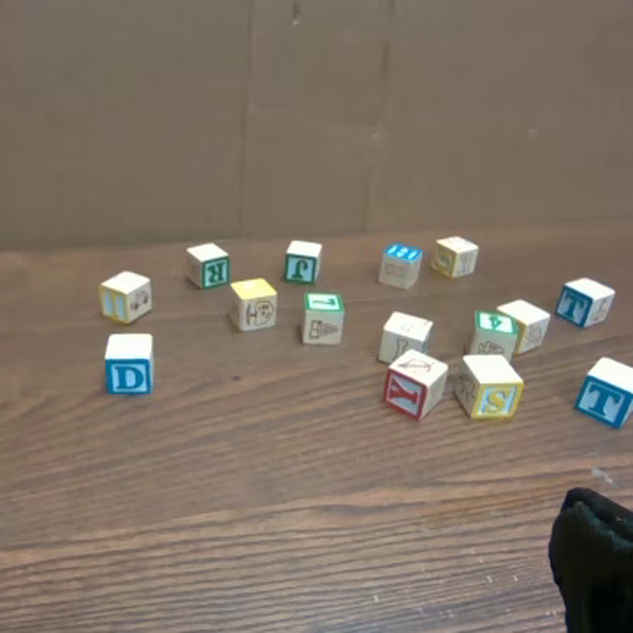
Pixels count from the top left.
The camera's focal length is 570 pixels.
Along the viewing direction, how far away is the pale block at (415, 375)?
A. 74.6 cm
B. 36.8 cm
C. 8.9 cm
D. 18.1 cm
B
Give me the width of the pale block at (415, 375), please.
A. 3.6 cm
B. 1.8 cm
A
